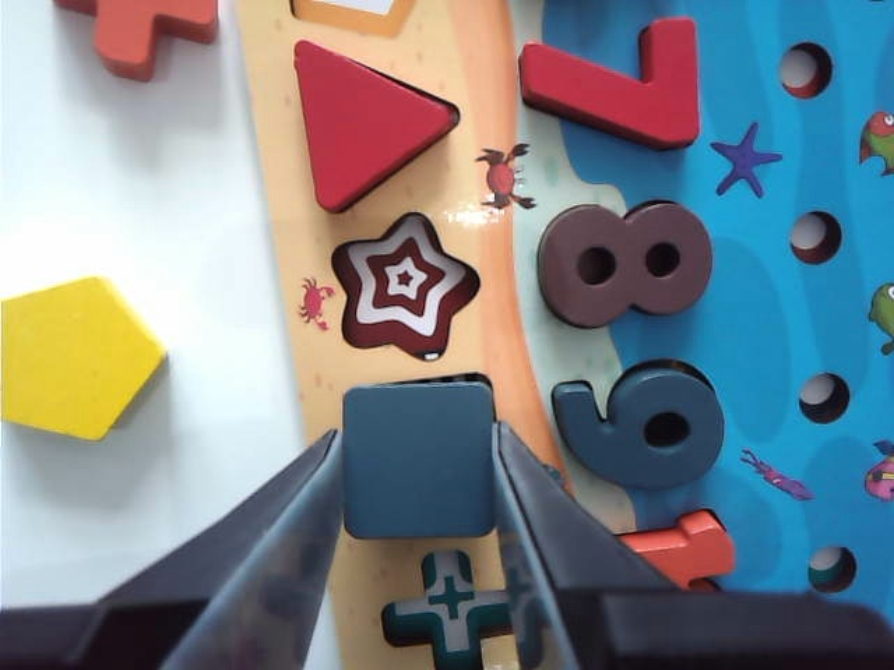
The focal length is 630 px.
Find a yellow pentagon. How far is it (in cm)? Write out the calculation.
Pixel: (77, 355)
Edge pixels: (83, 278), (83, 438)
Span in pixels = 438 − 278 = 160 px
Real span ≈ 3.3 cm
Depth = focal length × real span / span in pixels = 630 × 3.3 / 160 = 13.0 cm
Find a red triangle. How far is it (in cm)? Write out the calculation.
Pixel: (362, 120)
Edge pixels: (322, 207), (381, 73)
Span in pixels = √((381 − 322)² + (207 − 73)²) = 146 px
Real span ≈ 3.1 cm
Depth = focal length × real span / span in pixels = 630 × 3.1 / 146 = 13.4 cm
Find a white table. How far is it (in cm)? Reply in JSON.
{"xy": [154, 208], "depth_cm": 14.4}
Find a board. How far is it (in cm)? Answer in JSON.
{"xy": [491, 253], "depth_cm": 14.8}
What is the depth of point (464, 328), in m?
0.150
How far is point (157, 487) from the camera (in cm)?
15.0
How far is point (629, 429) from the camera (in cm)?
14.7
